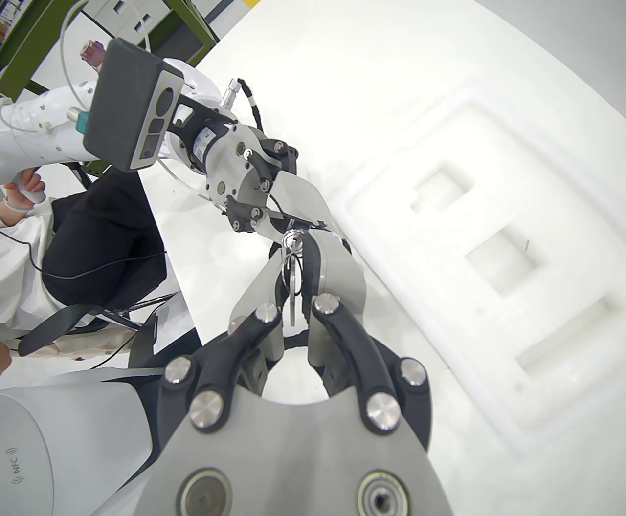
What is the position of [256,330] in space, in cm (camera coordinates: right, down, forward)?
(-1.6, 2.7, 7.9)

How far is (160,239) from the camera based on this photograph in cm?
60.1

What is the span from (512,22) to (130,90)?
0.424 m

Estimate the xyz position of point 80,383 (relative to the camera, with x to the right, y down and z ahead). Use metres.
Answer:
(-0.354, 0.214, 0.348)

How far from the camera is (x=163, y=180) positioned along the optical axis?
1.516 feet

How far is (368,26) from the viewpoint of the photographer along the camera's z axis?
317mm

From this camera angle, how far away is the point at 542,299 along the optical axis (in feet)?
0.630

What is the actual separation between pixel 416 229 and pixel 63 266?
0.727m

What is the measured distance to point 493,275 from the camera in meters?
0.210

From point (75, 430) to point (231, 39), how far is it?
698 millimetres

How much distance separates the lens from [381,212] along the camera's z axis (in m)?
0.252

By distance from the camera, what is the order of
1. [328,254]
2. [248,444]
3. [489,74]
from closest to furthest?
[248,444]
[328,254]
[489,74]

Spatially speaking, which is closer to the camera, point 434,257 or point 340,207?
point 434,257

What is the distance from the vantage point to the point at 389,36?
0.304 metres

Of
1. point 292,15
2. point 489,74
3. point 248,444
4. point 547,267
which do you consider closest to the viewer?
point 248,444

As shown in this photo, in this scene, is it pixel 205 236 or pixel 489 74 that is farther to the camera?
pixel 205 236

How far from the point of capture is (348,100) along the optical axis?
1.042ft

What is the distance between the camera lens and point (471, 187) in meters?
0.226

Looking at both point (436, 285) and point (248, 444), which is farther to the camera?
point (436, 285)

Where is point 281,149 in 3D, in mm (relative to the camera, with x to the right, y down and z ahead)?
(-17, -78, 180)

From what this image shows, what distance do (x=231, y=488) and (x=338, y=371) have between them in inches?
1.73

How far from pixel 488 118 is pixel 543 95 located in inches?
3.27

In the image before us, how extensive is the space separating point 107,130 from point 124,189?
1.462ft
